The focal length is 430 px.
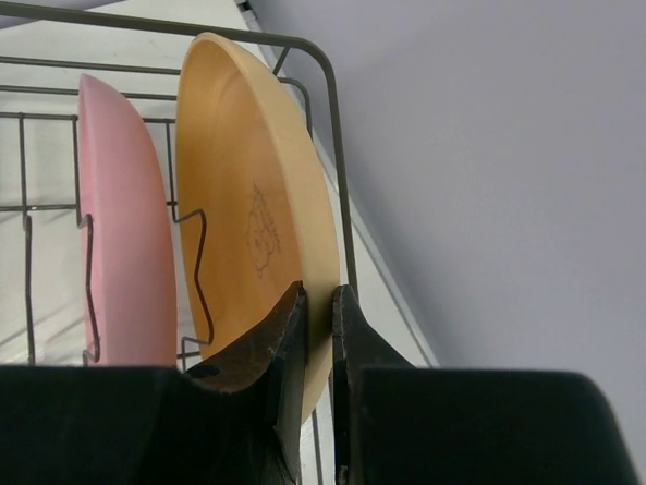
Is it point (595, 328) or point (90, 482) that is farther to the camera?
point (595, 328)

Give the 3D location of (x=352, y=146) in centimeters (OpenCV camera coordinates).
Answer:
(3.0, -9.7, 43.0)

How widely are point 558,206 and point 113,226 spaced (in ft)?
0.896

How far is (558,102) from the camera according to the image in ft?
0.834

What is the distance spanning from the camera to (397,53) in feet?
1.089

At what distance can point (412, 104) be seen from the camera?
34.6cm

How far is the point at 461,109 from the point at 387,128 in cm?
8.3

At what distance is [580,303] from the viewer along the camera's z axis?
0.312m

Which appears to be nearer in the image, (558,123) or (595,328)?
(558,123)

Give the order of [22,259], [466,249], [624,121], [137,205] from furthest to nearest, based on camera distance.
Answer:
[466,249] > [22,259] > [624,121] > [137,205]

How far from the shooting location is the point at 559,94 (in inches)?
9.89

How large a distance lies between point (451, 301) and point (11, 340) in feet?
1.202

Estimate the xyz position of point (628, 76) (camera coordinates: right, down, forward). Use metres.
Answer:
(0.163, -0.088, 0.219)

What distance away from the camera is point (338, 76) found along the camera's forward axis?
0.397 metres

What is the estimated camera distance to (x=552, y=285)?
32.3 cm

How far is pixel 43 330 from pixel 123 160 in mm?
178

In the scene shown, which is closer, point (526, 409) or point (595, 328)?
point (526, 409)

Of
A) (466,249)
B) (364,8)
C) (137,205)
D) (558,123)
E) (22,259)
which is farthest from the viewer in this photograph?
(466,249)

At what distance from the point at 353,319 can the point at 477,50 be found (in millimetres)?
246

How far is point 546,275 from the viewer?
324mm

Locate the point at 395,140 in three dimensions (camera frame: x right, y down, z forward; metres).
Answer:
(0.065, -0.091, 0.379)

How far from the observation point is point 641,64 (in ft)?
0.697

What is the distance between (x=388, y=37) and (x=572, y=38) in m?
0.141
